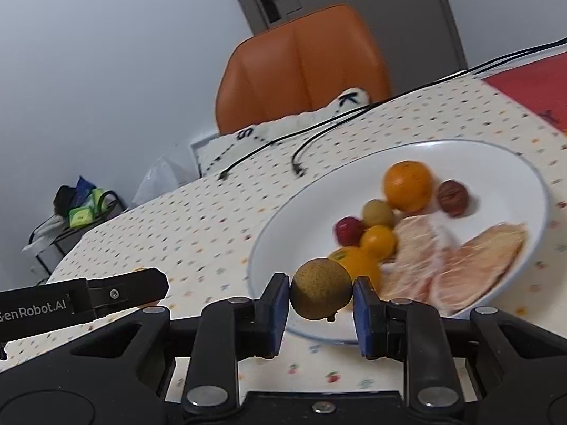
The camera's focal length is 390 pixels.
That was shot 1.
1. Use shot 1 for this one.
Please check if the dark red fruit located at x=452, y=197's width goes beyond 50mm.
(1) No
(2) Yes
(1) No
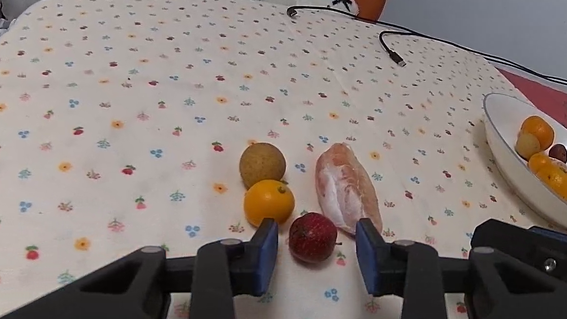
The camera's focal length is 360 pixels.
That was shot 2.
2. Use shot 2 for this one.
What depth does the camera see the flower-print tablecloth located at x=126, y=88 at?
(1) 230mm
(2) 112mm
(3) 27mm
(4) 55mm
(1) 230mm
